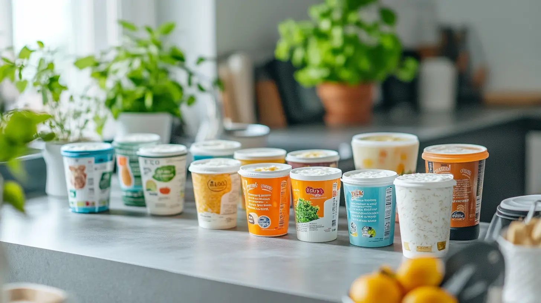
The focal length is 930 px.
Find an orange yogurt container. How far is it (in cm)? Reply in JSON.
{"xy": [465, 186], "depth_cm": 118.6}
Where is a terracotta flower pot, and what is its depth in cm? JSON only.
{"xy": [346, 103], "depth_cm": 236.9}
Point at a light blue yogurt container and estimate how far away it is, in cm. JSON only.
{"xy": [370, 207], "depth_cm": 117.4}
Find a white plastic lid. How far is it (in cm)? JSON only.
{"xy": [384, 139], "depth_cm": 138.5}
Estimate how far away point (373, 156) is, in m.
1.328
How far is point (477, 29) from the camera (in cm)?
312.9
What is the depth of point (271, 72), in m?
2.378
